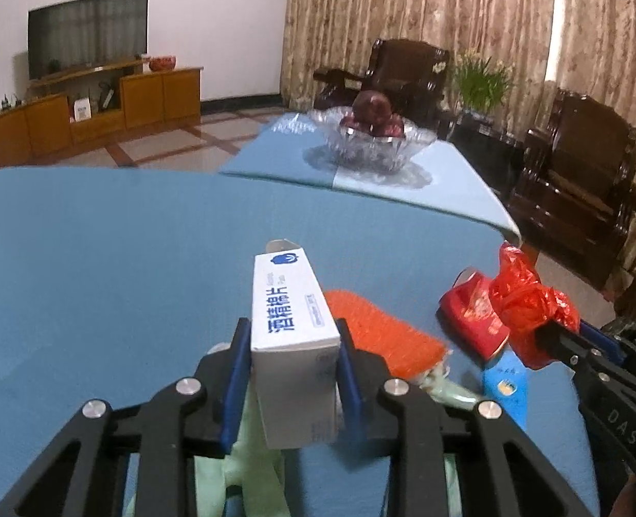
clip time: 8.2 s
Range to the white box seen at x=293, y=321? Around 109 mm.
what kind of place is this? it looks like a living room, with a table in front and armchairs by the curtains.
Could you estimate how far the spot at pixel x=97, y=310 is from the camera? Around 253 mm.
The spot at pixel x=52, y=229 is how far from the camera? Around 344 mm.
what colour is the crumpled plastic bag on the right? bright red
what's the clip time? the clip time is 8.2 s.
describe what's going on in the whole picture a gripper is holding a small white box with blue writing over a table with a blue cover. a crushed red can, a crinkly red plastic bag and some orange and green cloth-like items are on the table too. behind it there's a glass bowl of dark red fruit, two dark armchairs, a plant and a tv.
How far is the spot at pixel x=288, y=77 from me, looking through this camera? Around 3482 mm.
